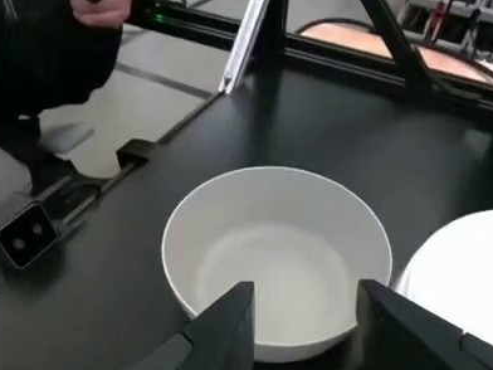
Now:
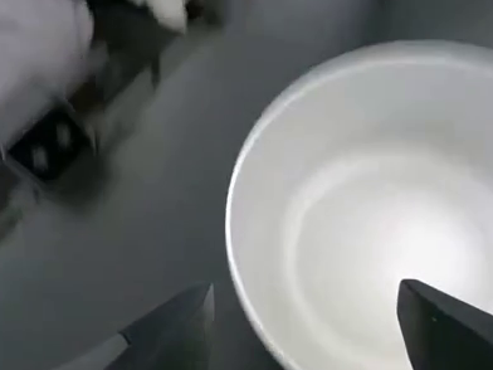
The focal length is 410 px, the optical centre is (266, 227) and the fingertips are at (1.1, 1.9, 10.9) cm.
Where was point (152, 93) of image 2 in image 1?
[96, 206]
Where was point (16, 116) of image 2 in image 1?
[6, 211]
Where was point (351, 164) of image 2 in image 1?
[239, 235]
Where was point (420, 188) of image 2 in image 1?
[282, 246]
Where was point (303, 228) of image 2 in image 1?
[211, 278]
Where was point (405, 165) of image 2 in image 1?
[272, 233]
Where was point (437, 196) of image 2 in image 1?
[292, 251]
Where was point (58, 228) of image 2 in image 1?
[26, 297]
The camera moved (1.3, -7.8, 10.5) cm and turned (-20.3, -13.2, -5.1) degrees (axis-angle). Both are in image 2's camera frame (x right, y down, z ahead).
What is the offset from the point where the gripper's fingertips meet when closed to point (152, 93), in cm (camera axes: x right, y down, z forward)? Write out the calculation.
Match in image 1: (96, 206)
Lens distortion: small
With the camera's turn undone = (96, 206) rotated by (20.3, 13.2, 5.1) degrees = (199, 46)
Disparity in x = 199 - 152 = 47 px
Pixels from centre = 199 - 266 = -67 px
Depth = (focal length * move right - pixels from centre * move ahead) / disparity = (410 * 1.3 - (-67) * 10.5) / 47 = (533 - (-703.5)) / 47 = 1236.5 / 47 = 26.3 cm
Right of the camera = (x - centre x) * depth / focal length = (152 - 266) * 26.3 / 410 = -7.3 cm
Down from the camera = (y - centre y) * depth / focal length = (93 - 227) * 26.3 / 410 = -8.6 cm
From the fingertips = (right, down, depth) - fingertips = (-7.3, -8.6, 26.3) - (1.1, 1.9, 10.9) = (-8.4, -10.5, 15.4) cm
Between the fingers? no
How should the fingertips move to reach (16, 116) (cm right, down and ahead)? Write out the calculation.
Match in image 1: (6, 211)
Lens distortion: small
With the camera's turn undone = (6, 211) rotated by (20.3, 13.2, 5.1) degrees = (117, 48)
Disparity in x = 117 - 16 = 101 px
Pixels from centre = 117 - 266 = -149 px
Depth = (focal length * move right - pixels from centre * move ahead) / disparity = (410 * 1.3 - (-149) * 10.5) / 101 = (533 - (-1564.5)) / 101 = 2097.5 / 101 = 20.8 cm
Right of the camera = (x - centre x) * depth / focal length = (16 - 266) * 20.8 / 410 = -12.7 cm
Down from the camera = (y - centre y) * depth / focal length = (116 - 227) * 20.8 / 410 = -5.6 cm
From the fingertips = (right, down, depth) - fingertips = (-12.7, -5.6, 20.8) - (1.1, 1.9, 10.9) = (-13.8, -7.5, 9.9) cm
Between the fingers? no
